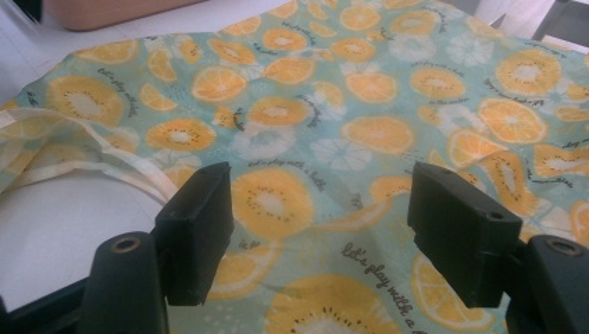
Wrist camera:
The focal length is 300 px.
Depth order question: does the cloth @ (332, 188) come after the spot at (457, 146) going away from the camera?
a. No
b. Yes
a.

